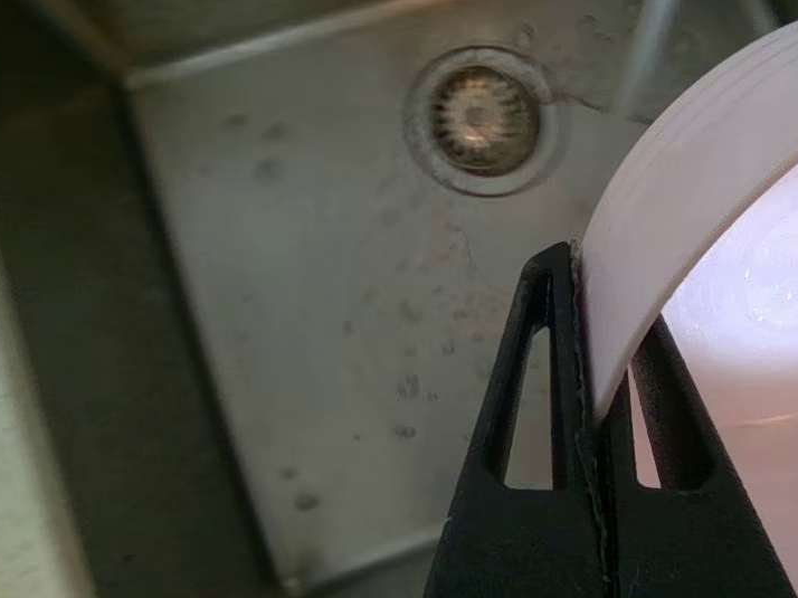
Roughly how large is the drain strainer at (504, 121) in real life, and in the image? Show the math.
Physical span ≈ 11.5 cm
Edge pixels: (405, 121), (559, 121)
Span in the image = 559 − 405 = 154 px
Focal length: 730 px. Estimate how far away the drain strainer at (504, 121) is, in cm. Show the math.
Distance = focal length × physical span ÷ span in the image = 730 × 11.5 ÷ 154 = 54.5 cm
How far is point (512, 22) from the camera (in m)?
0.555
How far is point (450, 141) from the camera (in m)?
0.538
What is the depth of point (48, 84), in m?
0.406
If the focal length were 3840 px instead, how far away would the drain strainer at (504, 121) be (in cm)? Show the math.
Distance = focal length × physical span ÷ span in the image = 3840 × 11.5 ÷ 154 = 286.8 cm
